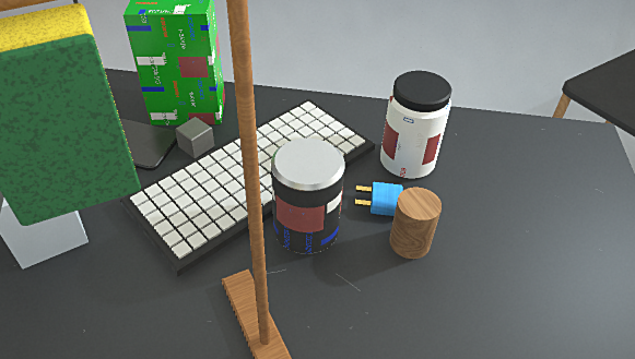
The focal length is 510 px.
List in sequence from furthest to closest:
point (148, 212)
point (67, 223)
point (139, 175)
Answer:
1. point (139, 175)
2. point (148, 212)
3. point (67, 223)

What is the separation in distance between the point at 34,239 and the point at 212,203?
19.0 cm

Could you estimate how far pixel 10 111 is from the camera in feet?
0.61

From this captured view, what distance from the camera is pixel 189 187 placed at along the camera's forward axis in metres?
0.60

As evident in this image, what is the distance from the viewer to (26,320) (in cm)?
49.3

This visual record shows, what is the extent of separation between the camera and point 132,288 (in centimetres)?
52.3

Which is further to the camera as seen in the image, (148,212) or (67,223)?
(148,212)

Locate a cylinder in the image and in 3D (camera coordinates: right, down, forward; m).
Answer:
(414, 222), at (0.096, 0.042, 0.519)

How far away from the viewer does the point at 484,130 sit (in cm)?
71.4

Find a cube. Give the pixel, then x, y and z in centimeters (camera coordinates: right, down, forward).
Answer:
(195, 138), at (-15.6, -5.3, 63.6)

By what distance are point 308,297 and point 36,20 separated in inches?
15.55

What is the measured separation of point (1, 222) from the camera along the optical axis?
479 mm

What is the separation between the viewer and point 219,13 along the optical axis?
2.72 metres

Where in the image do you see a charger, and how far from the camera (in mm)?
[380,198], 589 mm

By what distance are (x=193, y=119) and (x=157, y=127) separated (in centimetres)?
6.4

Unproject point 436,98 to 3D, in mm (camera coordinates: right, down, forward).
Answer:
(129, -89, 562)

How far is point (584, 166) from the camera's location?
0.67m

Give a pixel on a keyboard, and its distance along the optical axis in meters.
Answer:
(214,187), 0.601 meters

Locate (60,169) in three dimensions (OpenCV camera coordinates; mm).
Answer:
(-111, -4, 213)

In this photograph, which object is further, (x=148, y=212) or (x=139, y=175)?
(x=139, y=175)

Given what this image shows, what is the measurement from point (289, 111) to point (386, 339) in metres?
0.34
